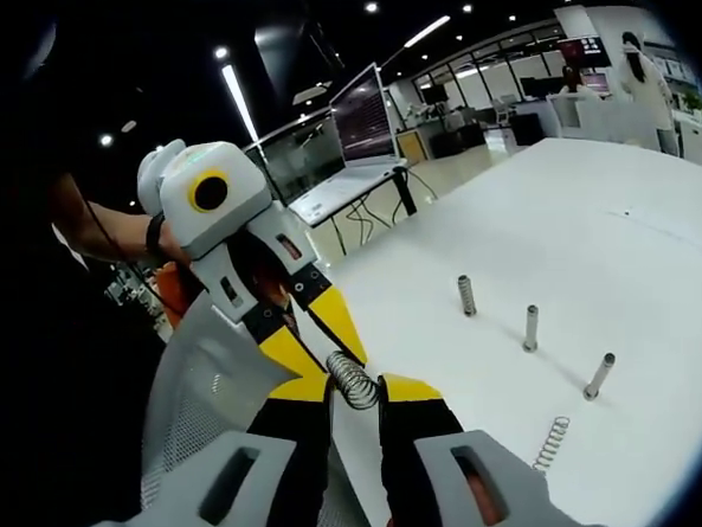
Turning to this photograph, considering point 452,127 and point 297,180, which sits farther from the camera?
point 297,180

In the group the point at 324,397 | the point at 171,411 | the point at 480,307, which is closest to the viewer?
the point at 324,397

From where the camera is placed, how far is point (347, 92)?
0.579 metres

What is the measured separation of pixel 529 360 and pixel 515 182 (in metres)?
0.521

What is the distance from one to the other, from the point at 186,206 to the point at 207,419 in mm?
210

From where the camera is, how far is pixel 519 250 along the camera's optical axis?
1.097 ft

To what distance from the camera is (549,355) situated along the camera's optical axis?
0.182m

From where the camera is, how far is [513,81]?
3.515 m

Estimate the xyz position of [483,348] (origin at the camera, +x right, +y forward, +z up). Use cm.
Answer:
(14.7, 23.8, -9.4)

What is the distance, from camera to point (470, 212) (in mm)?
508

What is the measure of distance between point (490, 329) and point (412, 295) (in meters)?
0.143

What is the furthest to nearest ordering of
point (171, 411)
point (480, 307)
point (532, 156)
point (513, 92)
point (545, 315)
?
1. point (513, 92)
2. point (532, 156)
3. point (480, 307)
4. point (545, 315)
5. point (171, 411)

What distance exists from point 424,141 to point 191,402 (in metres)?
5.335

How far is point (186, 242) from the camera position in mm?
139

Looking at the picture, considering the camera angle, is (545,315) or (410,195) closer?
(545,315)

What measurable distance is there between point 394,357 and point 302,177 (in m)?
5.999

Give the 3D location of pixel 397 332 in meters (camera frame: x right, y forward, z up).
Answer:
(0.062, 0.325, -0.092)

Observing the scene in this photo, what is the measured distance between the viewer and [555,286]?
24.3 cm

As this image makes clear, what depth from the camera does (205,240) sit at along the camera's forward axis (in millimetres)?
150

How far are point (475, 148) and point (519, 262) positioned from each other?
16.341 ft

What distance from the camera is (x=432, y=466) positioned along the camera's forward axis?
44mm

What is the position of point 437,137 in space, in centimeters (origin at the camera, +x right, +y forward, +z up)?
(172.9, 437.7, 252.2)

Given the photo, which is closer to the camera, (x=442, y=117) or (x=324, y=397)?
(x=324, y=397)
